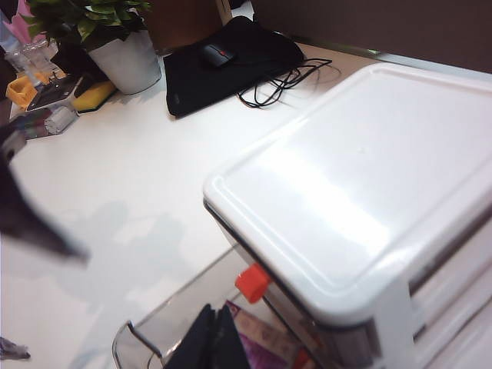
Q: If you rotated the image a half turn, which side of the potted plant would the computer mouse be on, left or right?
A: left
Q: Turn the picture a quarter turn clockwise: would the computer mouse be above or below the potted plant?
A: below
